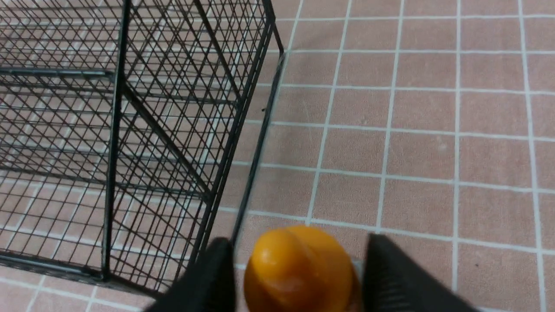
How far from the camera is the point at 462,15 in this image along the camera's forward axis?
34.0 cm

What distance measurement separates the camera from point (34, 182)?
34.2 cm

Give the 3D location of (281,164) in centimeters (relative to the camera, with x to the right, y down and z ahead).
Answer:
(-0.3, 0.1, 30.5)

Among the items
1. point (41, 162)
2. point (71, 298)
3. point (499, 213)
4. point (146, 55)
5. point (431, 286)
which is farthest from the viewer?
point (146, 55)

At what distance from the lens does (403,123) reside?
11.89 inches

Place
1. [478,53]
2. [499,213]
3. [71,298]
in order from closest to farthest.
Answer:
[499,213], [71,298], [478,53]

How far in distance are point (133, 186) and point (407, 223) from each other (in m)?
0.212

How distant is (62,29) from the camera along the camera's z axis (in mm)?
435

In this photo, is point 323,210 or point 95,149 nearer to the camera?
point 323,210

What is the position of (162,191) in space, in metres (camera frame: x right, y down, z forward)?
(-0.097, 0.023, 0.312)

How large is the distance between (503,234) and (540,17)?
19.5 centimetres

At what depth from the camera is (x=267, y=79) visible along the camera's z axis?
0.347 metres

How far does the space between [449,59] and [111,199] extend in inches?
11.03

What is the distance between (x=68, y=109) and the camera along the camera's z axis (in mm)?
373

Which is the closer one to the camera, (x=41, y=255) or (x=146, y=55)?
(x=41, y=255)

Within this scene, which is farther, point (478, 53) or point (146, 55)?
point (146, 55)

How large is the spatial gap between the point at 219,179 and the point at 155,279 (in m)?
0.088

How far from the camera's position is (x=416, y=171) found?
11.09 inches

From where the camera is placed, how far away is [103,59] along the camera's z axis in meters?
0.397

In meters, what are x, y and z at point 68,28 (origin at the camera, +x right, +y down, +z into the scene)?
(-0.238, -0.148, 0.432)

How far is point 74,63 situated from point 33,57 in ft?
0.190

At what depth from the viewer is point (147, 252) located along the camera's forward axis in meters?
0.285

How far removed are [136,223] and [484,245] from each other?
246 mm
